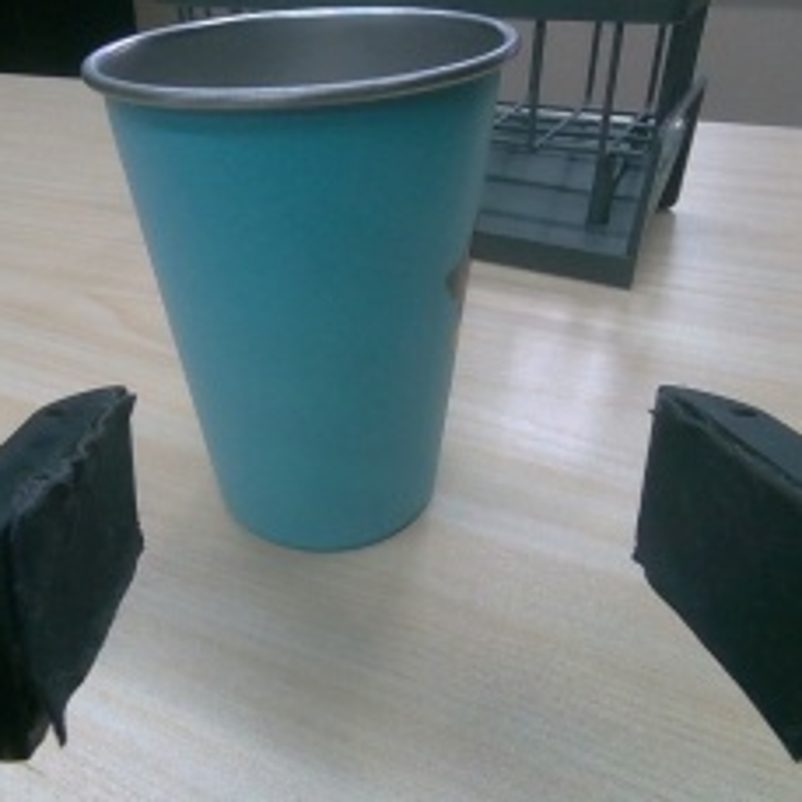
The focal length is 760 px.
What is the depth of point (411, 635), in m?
0.167
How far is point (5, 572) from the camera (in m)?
0.065
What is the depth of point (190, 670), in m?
0.163
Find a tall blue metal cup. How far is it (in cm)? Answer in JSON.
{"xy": [323, 278], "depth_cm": 13.9}
